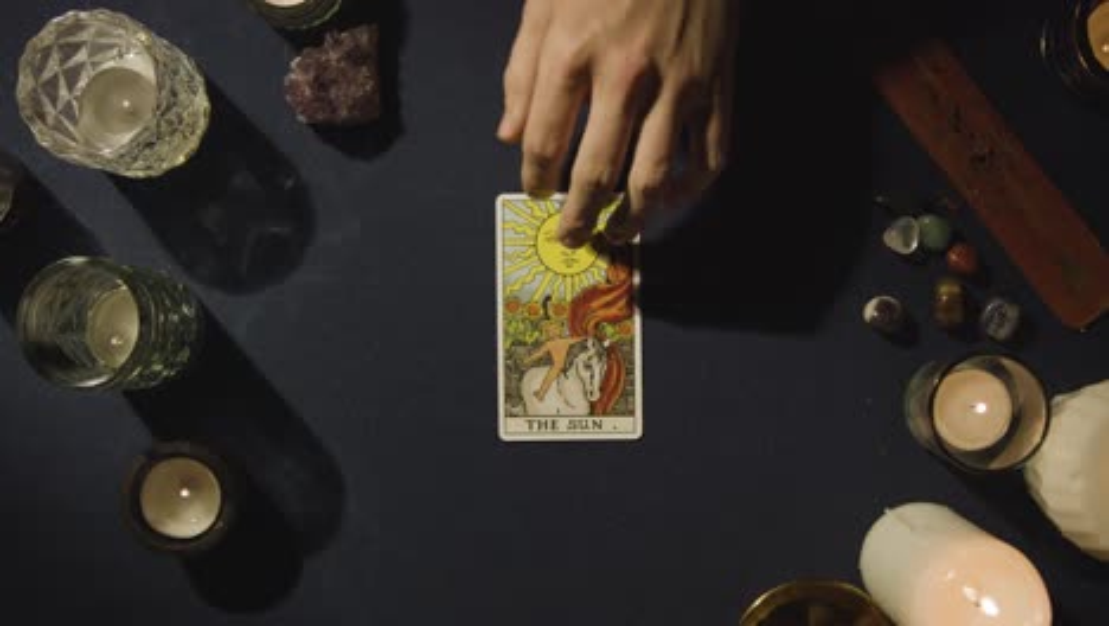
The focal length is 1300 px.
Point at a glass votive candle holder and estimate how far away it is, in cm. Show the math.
Location: (112, 96)
Opposite edges: (24, 55), (202, 136)
Apparent size = sqrt((202 - 24)^2 + (136 - 55)^2) = 196 px
Physical size: about 9.0 cm
Distance from the camera = focal length * physical size / apparent size = 1300 * 9.0 / 196 = 59.7 cm
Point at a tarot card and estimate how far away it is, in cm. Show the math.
Location: (565, 330)
Opposite edges: (541, 200), (586, 439)
Apparent size = sqrt((586 - 541)^2 + (439 - 200)^2) = 243 px
Physical size: about 11.7 cm
Distance from the camera = focal length * physical size / apparent size = 1300 * 11.7 / 243 = 62.6 cm
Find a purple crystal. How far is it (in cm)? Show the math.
Location: (337, 79)
Opposite edges: (299, 119), (375, 24)
Apparent size = sqrt((375 - 299)^2 + (119 - 24)^2) = 122 px
Physical size: about 5.7 cm
Distance from the camera = focal length * physical size / apparent size = 1300 * 5.7 / 122 = 60.7 cm
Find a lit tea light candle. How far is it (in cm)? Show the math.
Location: (181, 499)
Opposite edges: (169, 444), (193, 551)
Apparent size = sqrt((193 - 169)^2 + (551 - 444)^2) = 110 px
Physical size: about 5.1 cm
Distance from the camera = focal length * physical size / apparent size = 1300 * 5.1 / 110 = 60.3 cm
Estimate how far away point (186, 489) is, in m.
0.607
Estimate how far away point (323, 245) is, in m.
0.622
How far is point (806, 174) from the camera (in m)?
0.633
